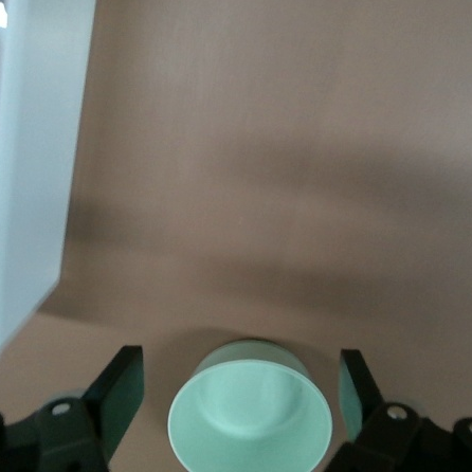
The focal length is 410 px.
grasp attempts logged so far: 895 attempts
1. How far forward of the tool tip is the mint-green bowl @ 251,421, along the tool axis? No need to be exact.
173 millimetres
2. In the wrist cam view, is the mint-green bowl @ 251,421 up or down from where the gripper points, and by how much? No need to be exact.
123 millimetres down
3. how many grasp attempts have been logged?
895 grasp attempts have been logged so far.
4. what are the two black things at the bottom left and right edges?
The gripper's fingers
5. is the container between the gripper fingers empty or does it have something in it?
It looks empty.
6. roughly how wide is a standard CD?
A standard CD is 12 cm in diameter.
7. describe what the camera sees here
A mint-green cup or bowl sits between two black gripper fingers on a plain brown surface, with a pale bluish-white panel at the left edge.
